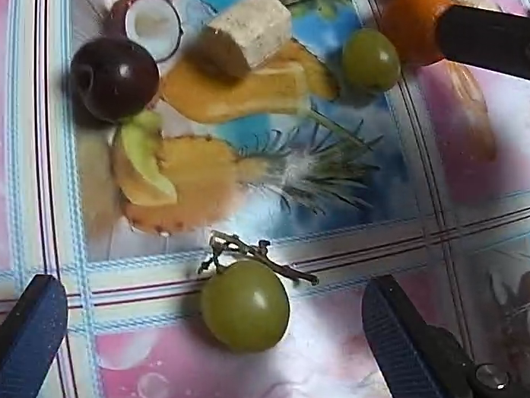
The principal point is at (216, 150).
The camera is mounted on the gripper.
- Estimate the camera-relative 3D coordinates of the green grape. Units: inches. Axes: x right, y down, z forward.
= 0.3, 1.6, 4.9
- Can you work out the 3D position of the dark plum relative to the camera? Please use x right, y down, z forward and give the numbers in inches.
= -1.2, -0.9, 5.4
